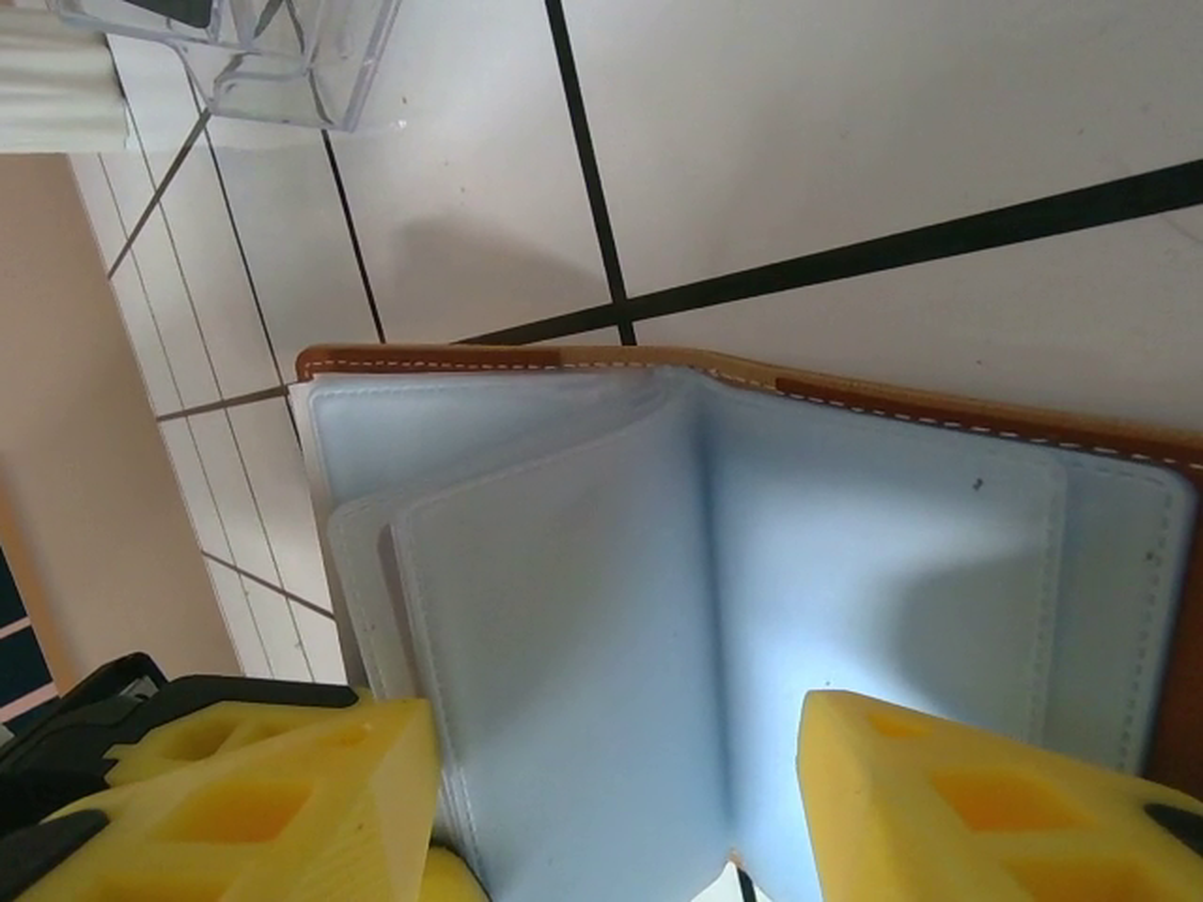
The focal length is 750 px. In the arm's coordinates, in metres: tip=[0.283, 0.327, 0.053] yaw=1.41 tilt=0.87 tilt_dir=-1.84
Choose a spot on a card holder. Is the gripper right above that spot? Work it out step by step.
Card holder: at (846, 527)
Spot straight below the gripper: (792, 623)
Error right in the picture ≈ 0.007 m
Error up in the picture ≈ 0.018 m
Picture right, in the arm's axes = (cos(yaw), sin(yaw)) = (cos(1.41), sin(1.41)) = (0.160, 0.987)
Picture up, in the arm's axes = (-sin(yaw), cos(yaw)) = (-0.987, 0.160)
Move = error right × picture right + error up × picture up = 0.007 × (0.160, 0.987) + 0.018 × (-0.987, 0.160) = (-0.017, 0.010) m
Goal = tip + move = (0.283, 0.327) + (-0.017, 0.010) = (0.266, 0.337) m
Distance to move = √((-0.017)² + 0.010²) = 0.01972 m
Lined up (within 0.02 m)? 0.01972 < 0.02, so yes
